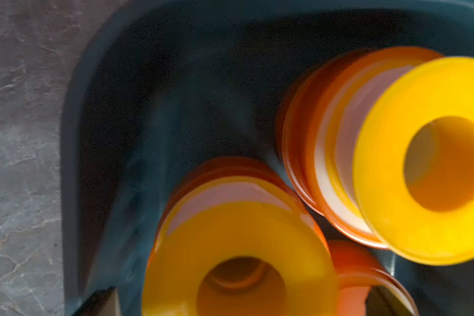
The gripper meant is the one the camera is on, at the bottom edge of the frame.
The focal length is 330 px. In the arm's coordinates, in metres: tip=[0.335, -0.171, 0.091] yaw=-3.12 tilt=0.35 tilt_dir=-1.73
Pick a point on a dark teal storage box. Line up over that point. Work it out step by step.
Dark teal storage box: pixel (186, 70)
Spot straight below the gripper: (230, 200)
Error right in the image ≈ -0.021 m
Error up in the image ≈ 0.064 m
Image right, in the arm's axes = (cos(yaw), sin(yaw)) = (cos(-3.12), sin(-3.12)) = (-1.000, -0.022)
Image up, in the arm's axes = (-sin(yaw), cos(yaw)) = (0.022, -1.000)
Move = error right * image right + error up * image up = -0.021 * (-1.000, -0.022) + 0.064 * (0.022, -1.000) = (0.022, -0.064) m
New position = tip + move = (0.335, -0.171) + (0.022, -0.064) = (0.357, -0.235) m
Distance to move = sqrt(0.022^2 + (-0.064)^2) = 0.068 m
Lined up before moving (within 0.02 m)? 0.068 >= 0.02, so no
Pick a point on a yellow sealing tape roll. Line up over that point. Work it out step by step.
Yellow sealing tape roll: pixel (443, 216)
Spot straight below the gripper: (230, 200)
Error right in the image ≈ 0.061 m
Error up in the image ≈ 0.022 m, after correcting for the viewing angle (in raw pixels, the point is below the landing spot)
Image right, in the arm's axes = (cos(yaw), sin(yaw)) = (cos(-3.12), sin(-3.12)) = (-1.000, -0.022)
Image up, in the arm's axes = (-sin(yaw), cos(yaw)) = (0.022, -1.000)
Move = error right * image right + error up * image up = 0.061 * (-1.000, -0.022) + 0.022 * (0.022, -1.000) = (-0.061, -0.023) m
New position = tip + move = (0.335, -0.171) + (-0.061, -0.023) = (0.274, -0.194) m
Distance to move = sqrt((-0.061)^2 + (-0.023)^2) = 0.065 m
Lined up before moving (within 0.02 m)? 0.065 >= 0.02, so no
